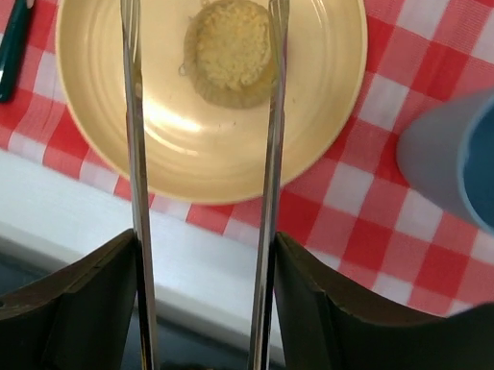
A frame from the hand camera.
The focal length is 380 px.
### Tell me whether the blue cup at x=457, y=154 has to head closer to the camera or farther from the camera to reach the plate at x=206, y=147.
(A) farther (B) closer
A

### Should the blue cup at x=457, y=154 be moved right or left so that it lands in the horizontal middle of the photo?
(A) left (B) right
A

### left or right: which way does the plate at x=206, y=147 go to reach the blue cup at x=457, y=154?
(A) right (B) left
A

